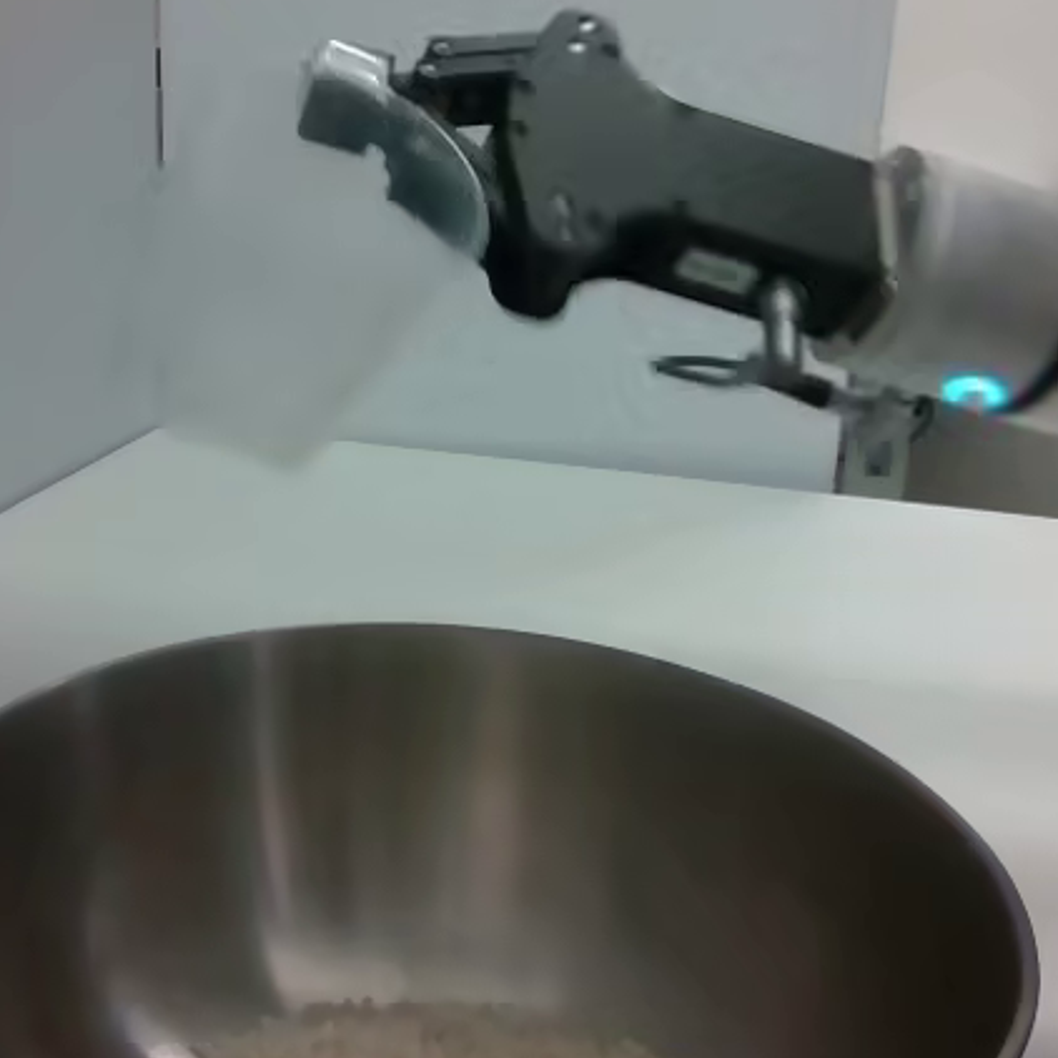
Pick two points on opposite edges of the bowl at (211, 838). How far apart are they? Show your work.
True size ≈ 9.6 cm
Edges: (443, 628), (443, 1001)
Size in the image = 1001 − 628 = 373 px
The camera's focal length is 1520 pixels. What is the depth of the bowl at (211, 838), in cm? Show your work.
Distance from the camera = focal length × true size / size in the image = 1520 × 9.6 / 373 = 39.1 cm
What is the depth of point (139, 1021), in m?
0.36
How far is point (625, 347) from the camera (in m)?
0.84
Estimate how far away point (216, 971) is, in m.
0.38
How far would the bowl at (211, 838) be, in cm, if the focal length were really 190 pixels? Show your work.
Distance from the camera = focal length × true size / size in the image = 190 × 9.6 / 373 = 4.9 cm
